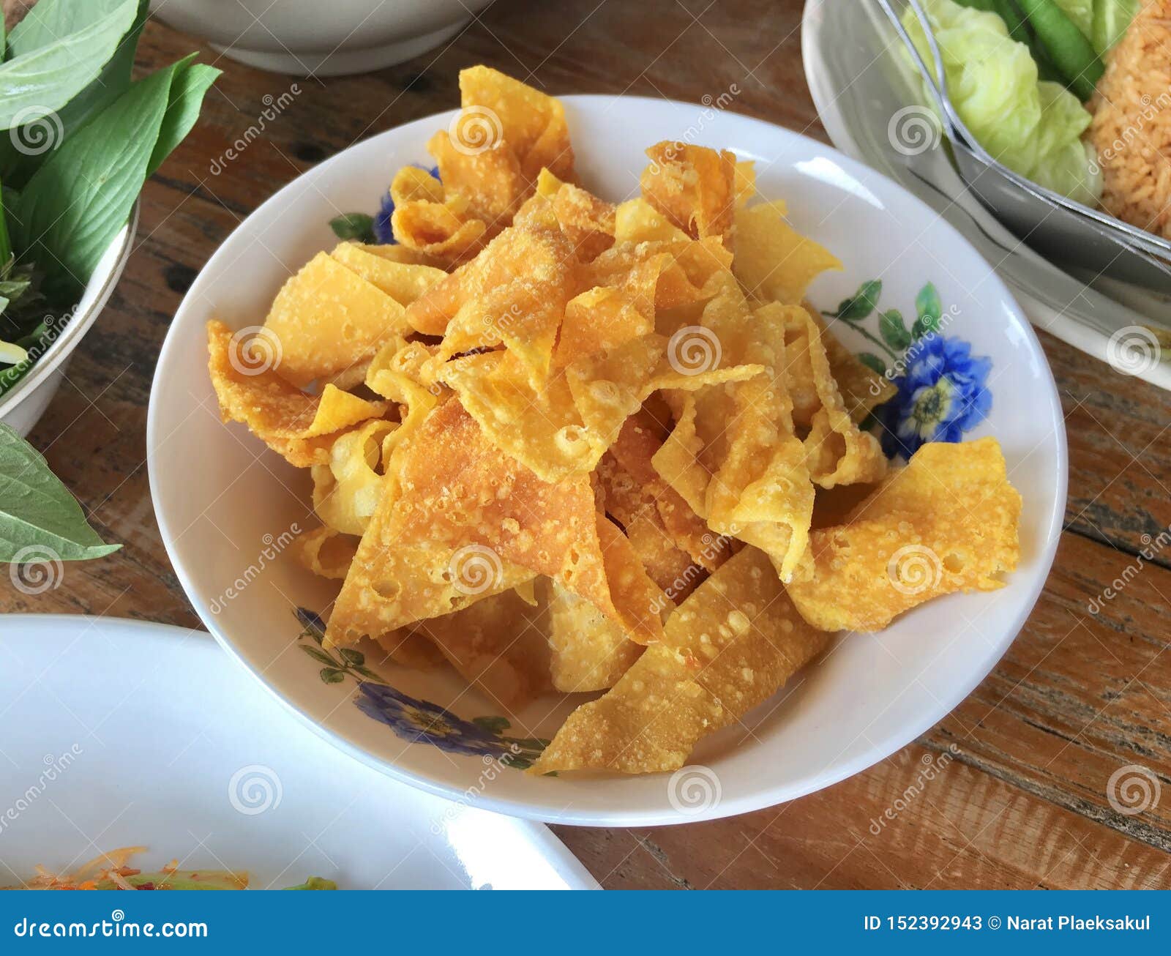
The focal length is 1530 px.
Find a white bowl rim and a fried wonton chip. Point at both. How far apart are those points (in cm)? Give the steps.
White bowl rim: at (638, 818), depth ≈ 32.3 cm
Fried wonton chip: at (481, 536), depth ≈ 34.2 cm
Gap in the image plane ≈ 6.8 cm
Depth gap = 34.2 − 32.3 = 1.9 cm
Total distance = √(gap in the image plane² + depth gap²) = √(6.8² + 1.9²) = 7.1 cm
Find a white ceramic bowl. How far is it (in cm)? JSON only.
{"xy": [808, 715], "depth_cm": 34.6}
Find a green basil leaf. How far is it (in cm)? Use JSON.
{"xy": [101, 177], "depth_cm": 39.5}
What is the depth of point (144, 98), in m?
0.398
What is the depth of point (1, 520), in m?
0.353
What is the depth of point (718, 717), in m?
0.342
